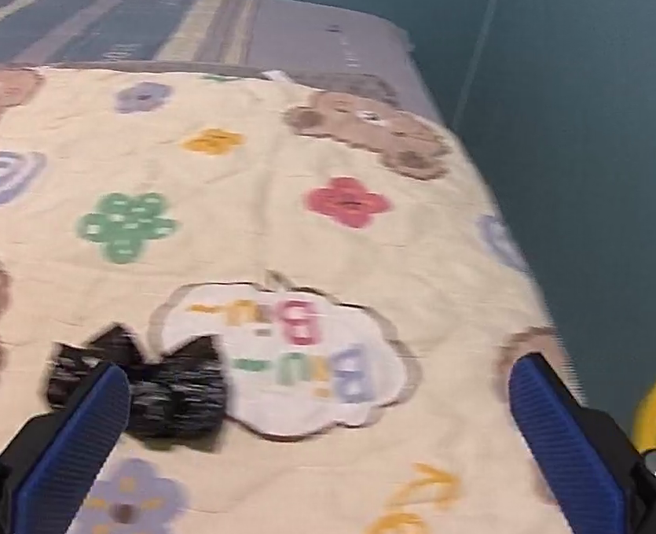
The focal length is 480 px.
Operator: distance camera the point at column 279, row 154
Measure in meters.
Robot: 0.545 m.
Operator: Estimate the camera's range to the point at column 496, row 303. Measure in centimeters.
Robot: 42.8 cm.
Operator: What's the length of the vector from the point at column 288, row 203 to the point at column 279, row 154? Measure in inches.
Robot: 3.4 in.
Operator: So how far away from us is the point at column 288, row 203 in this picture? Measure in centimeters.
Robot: 48.9 cm.
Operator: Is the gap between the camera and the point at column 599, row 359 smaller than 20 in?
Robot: No.
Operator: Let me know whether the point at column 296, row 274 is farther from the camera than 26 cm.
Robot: Yes.
